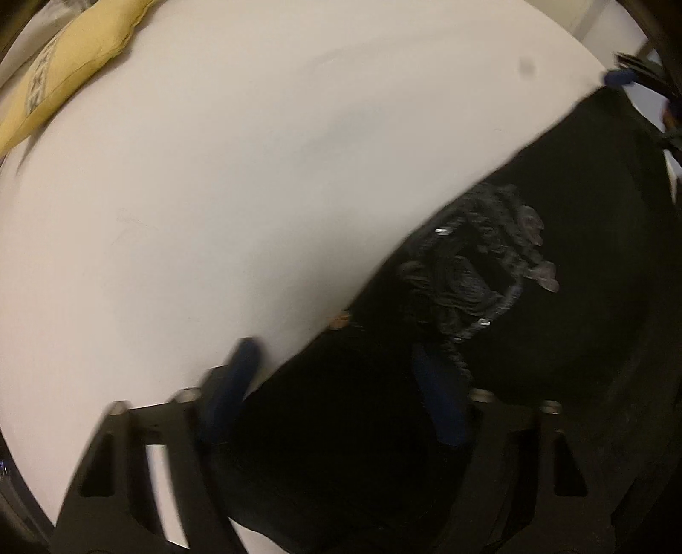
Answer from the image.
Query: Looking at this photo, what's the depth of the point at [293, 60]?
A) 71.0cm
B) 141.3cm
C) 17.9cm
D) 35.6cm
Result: C
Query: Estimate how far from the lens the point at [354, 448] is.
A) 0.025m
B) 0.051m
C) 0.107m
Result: C
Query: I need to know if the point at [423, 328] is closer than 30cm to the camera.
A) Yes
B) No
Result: A
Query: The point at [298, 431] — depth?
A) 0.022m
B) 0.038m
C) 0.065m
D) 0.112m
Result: D
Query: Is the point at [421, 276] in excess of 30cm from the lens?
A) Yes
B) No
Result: B
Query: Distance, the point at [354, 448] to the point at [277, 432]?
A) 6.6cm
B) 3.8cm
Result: B
